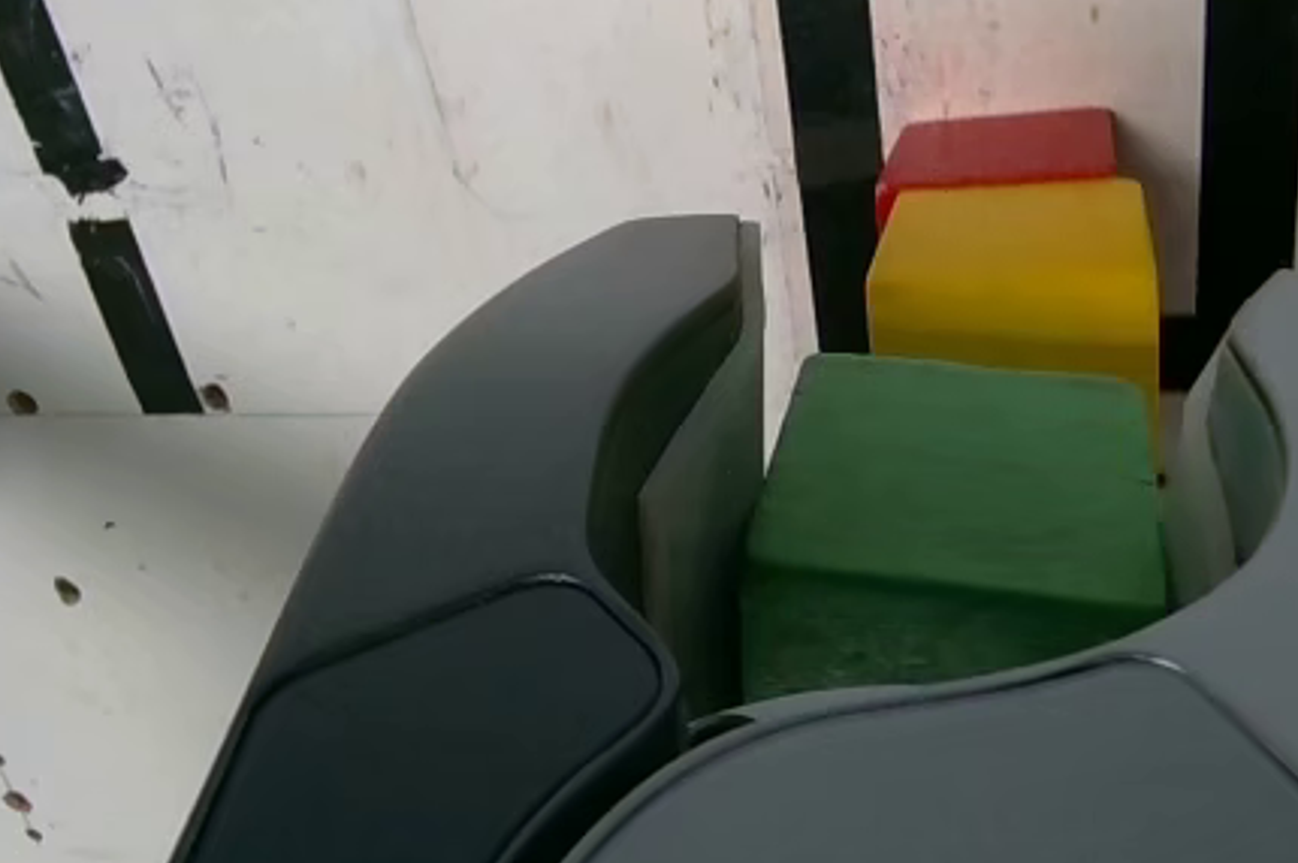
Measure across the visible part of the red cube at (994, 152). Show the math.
Actual size ≈ 4.4 cm
Opposite edges: (881, 175), (1116, 129)
Size in pixels = sqrt((1116 - 881)^2 + (175 - 129)^2) = 239 px
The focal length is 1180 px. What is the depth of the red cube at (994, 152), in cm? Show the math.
Distance = focal length * actual size / size in pixels = 1180 * 4.4 / 239 = 21.7 cm
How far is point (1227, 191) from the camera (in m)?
0.225
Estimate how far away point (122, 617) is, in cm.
36.1
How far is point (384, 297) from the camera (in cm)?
28.4
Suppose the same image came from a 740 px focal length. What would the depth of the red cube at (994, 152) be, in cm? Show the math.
Distance = focal length * actual size / size in pixels = 740 * 4.4 / 239 = 13.6 cm
